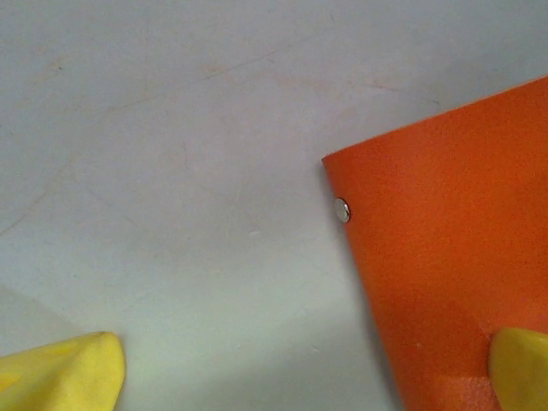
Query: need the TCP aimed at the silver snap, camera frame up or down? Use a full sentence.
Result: As shown by the wrist cam, the gripper reaches the silver snap in aim by moving up.
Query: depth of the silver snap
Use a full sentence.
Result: The camera sees the silver snap at a depth of 9.3 cm.
